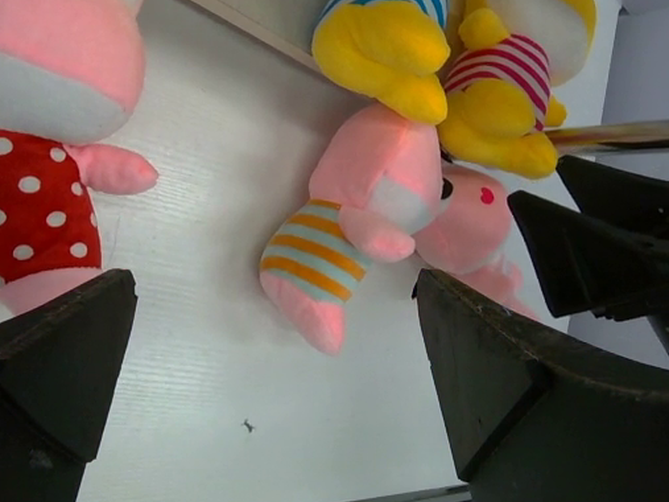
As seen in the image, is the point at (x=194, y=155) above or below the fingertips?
above
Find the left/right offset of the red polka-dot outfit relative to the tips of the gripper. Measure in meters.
0.124 m to the left
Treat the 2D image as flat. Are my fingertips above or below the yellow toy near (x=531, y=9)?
below
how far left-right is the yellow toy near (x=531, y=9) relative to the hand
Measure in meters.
0.179 m to the right
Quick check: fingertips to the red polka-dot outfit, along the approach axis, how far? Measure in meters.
0.065 m
